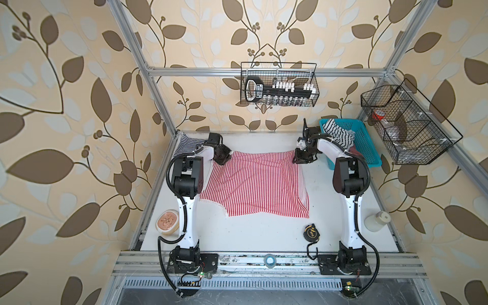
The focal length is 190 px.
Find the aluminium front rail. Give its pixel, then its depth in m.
(388, 264), 0.767 m
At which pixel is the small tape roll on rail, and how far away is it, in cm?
(270, 258), 76.8 cm
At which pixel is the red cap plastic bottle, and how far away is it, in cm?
(389, 126), 70.7 cm
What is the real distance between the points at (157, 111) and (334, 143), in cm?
96.2
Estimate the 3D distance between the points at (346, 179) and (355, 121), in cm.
67.8
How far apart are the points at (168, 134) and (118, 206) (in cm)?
55.2
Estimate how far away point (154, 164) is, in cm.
101.6
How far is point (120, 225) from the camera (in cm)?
78.5
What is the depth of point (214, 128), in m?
1.252
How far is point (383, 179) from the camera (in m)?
0.984
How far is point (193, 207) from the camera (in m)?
0.628
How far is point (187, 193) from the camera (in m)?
0.639
